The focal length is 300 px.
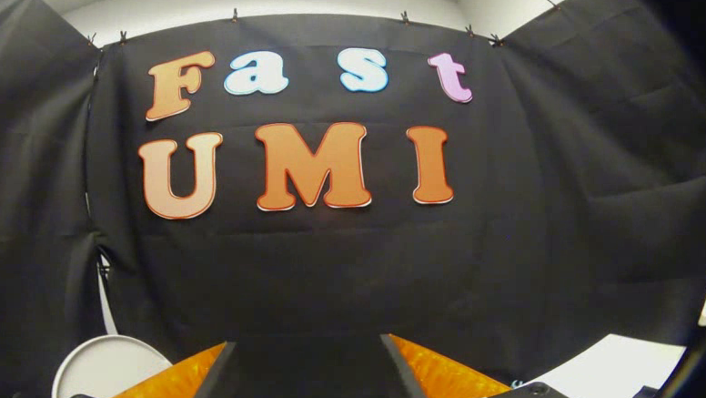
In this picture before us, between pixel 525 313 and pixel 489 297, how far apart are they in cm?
25.8

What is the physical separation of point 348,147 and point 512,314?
108.4cm

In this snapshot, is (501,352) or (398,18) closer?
(501,352)

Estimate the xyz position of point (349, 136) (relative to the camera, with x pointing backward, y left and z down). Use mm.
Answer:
(-1076, 7, -265)

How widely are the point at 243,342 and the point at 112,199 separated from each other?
821 millimetres

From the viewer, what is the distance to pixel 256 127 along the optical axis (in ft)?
3.336

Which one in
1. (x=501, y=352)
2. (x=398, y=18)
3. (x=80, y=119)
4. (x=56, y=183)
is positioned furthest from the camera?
(x=398, y=18)

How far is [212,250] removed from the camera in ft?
3.073

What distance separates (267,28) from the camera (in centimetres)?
111.6

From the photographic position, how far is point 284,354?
94.6 centimetres

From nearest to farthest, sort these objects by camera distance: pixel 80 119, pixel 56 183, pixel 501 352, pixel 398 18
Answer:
1. pixel 56 183
2. pixel 80 119
3. pixel 501 352
4. pixel 398 18

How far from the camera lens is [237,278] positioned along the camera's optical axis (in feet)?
3.091

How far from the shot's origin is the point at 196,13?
1.068m

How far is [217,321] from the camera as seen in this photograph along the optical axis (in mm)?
916

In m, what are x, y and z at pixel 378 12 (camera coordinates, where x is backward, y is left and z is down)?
(-1.334, -0.189, -1.179)

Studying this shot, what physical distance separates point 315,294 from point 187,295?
1.549 ft

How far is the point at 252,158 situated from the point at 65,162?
76.1cm

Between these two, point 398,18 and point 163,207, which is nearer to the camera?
point 163,207

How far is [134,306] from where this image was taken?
2.941 ft

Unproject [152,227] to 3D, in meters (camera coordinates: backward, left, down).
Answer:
(-0.910, 0.729, 0.106)

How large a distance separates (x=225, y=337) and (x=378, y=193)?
0.835 metres

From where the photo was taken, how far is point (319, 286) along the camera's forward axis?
3.243 ft
